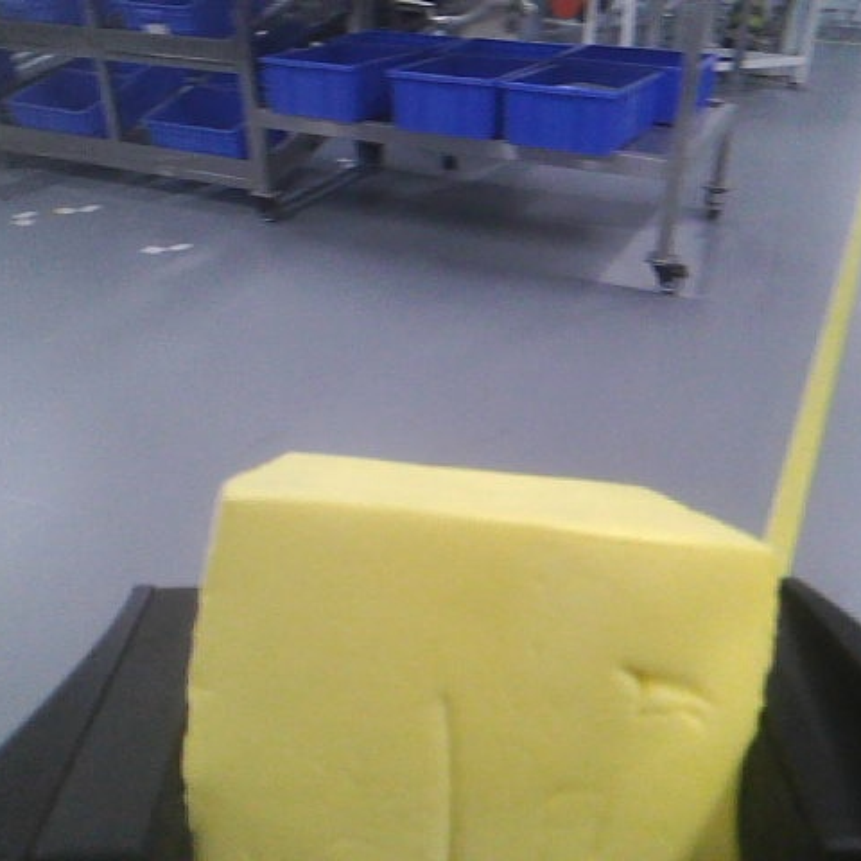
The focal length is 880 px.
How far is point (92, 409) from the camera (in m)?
2.10
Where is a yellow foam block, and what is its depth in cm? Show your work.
Position in the image: (478, 666)
Opposite edges: (192, 651), (764, 703)
Apparent span = √((764 − 192)² + (703 − 651)²) = 574 px
True span ≈ 5.7 cm
Distance = focal length × true span ÷ apparent span = 880 × 5.7 ÷ 574 = 8.7 cm
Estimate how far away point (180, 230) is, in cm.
309.0
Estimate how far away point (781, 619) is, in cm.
10.3
